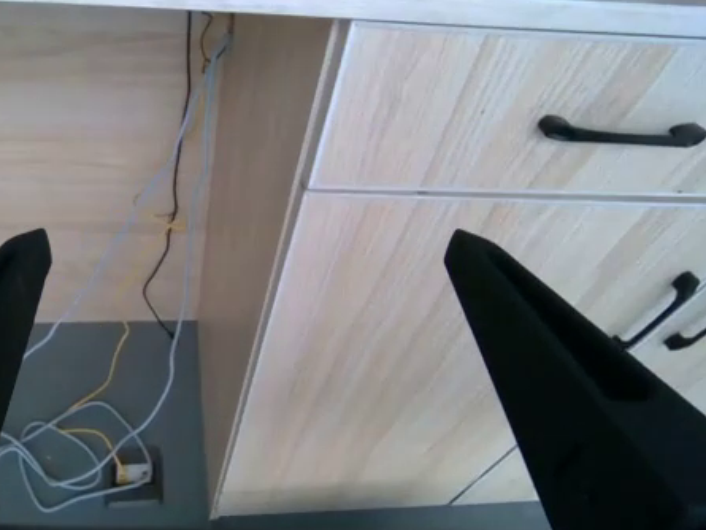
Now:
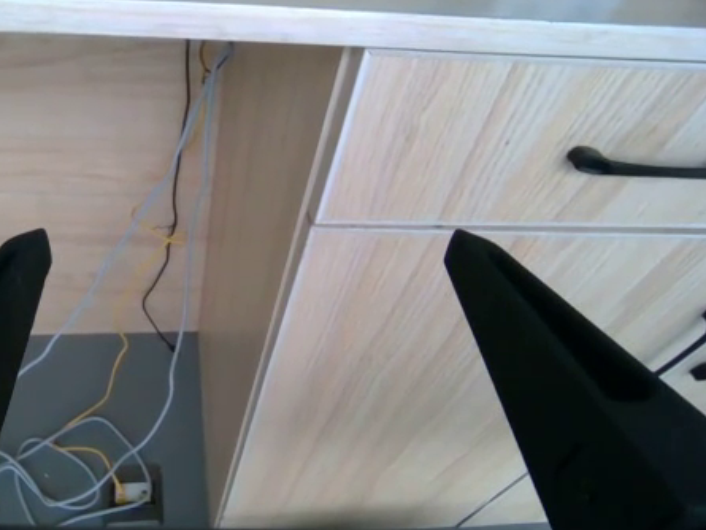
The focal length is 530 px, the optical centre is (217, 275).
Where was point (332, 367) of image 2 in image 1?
[325, 334]
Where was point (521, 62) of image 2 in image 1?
[492, 35]
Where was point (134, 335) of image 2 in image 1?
[135, 323]
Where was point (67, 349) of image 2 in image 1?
[69, 336]
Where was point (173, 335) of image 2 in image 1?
[173, 323]
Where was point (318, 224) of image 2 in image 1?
[310, 189]
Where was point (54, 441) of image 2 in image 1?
[57, 424]
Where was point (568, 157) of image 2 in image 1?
[539, 126]
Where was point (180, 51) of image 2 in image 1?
[181, 41]
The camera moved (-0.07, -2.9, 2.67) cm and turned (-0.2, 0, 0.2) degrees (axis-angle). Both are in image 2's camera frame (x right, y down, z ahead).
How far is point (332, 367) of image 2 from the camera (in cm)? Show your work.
Same point in image 1: (325, 334)
Lens distortion: small
Corrected for the turn = (325, 334) rotated by (0.2, 0, -0.2) degrees = (325, 332)
Parallax in y = 332 - 367 = -35 px
Pixels from centre = 332 - 275 = 57 px
Depth = (focal length * move down - pixels from centre * move ahead) / parallax = (530 * (-2.9) - 57 * 2.67) / (-35) = (-1537 - 152.19) / (-35) = -1689.19 / (-35) = 48.3 cm
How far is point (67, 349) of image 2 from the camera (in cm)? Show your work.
Same point in image 1: (69, 336)
Lens distortion: small
Corrected for the turn = (69, 336) rotated by (0.2, 0, -0.2) degrees = (69, 335)
Parallax in y = 335 - 349 = -14 px
Pixels from centre = 335 - 275 = 60 px
Depth = (focal length * move down - pixels from centre * move ahead) / parallax = (530 * (-2.9) - 60 * 2.67) / (-14) = (-1537 - 160.2) / (-14) = -1697.2 / (-14) = 121.2 cm
